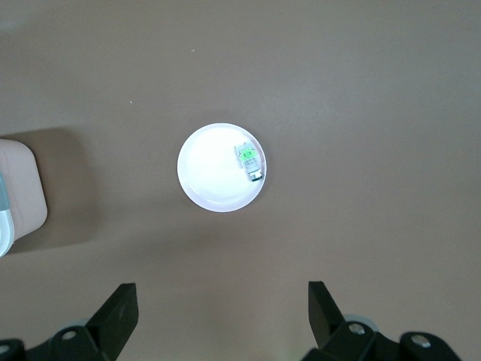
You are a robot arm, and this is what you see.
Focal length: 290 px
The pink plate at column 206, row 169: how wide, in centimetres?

Roughly 18.5 centimetres.

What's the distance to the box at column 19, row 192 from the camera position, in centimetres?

Roughly 54.0 centimetres.

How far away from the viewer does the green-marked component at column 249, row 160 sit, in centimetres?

Roughly 58.6 centimetres.

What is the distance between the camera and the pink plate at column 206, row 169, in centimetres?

Roughly 61.8 centimetres.

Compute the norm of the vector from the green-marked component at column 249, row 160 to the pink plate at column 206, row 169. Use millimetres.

Roughly 98 millimetres.

